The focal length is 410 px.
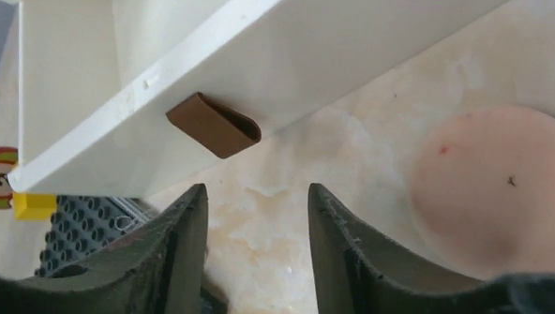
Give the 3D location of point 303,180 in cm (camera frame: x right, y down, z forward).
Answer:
(1.2, 1.1, 19.5)

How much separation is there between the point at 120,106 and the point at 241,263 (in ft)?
0.333

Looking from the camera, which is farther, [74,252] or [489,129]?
[74,252]

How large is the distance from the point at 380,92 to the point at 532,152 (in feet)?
0.210

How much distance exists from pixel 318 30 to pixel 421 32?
0.046 m

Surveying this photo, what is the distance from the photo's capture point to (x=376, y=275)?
0.074 meters

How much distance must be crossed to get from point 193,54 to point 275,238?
102 millimetres

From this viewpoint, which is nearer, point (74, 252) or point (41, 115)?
point (41, 115)

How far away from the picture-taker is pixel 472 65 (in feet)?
0.506

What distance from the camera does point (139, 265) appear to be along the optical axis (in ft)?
0.250

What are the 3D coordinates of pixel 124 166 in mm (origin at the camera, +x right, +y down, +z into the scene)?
(-79, 5, 206)

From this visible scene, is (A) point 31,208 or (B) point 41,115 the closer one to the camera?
(B) point 41,115

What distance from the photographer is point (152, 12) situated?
0.899 ft

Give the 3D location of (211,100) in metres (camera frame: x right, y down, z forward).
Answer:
(-0.026, -0.022, 0.158)

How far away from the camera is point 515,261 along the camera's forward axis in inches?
5.20

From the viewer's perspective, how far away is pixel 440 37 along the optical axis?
0.525ft

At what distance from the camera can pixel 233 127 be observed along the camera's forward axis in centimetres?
16.6

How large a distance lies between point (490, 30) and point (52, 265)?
33.0 centimetres

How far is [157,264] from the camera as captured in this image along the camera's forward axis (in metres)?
0.085

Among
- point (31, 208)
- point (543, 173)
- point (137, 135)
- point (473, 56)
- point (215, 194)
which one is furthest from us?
point (31, 208)

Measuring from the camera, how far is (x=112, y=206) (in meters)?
0.277

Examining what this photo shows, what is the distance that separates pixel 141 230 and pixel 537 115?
12.7 centimetres

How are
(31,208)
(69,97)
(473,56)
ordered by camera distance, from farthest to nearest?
(31,208) → (69,97) → (473,56)
